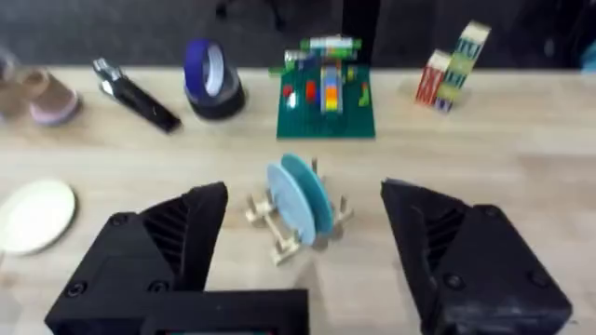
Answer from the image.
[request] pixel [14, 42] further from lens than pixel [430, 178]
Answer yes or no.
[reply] Yes.
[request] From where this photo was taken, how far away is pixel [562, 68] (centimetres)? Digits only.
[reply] 178.0
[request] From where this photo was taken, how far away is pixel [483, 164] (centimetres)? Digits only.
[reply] 51.5
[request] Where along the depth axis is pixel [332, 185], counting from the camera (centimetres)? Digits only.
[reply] 50.8
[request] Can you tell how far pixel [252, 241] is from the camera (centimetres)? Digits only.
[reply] 46.9
